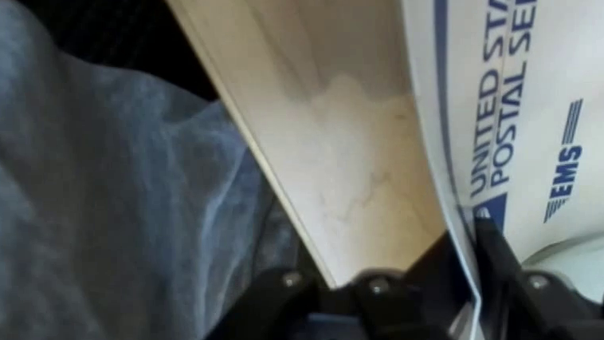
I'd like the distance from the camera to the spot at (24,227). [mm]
Roughly 106 mm.

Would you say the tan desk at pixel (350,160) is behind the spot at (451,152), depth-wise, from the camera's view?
yes

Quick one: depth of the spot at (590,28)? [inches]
Looks like 5.8 in.

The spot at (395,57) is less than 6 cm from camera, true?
no

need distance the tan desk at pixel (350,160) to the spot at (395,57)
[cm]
Around 3.3 cm, point to point.

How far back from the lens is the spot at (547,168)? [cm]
Looks like 17.3 cm.

